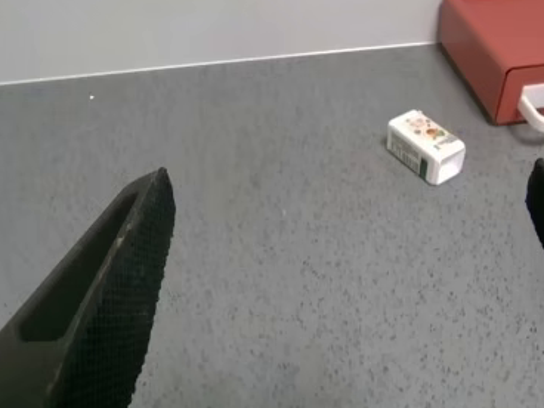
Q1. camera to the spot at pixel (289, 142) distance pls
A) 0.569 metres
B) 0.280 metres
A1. A)

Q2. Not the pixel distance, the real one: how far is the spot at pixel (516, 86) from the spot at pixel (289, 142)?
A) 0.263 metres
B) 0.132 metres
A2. A)

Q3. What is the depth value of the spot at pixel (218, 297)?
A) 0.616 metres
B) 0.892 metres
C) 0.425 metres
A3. C)

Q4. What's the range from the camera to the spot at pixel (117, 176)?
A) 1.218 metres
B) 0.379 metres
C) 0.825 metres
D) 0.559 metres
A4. D)

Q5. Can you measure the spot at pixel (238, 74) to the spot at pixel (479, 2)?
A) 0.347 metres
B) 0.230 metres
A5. A)

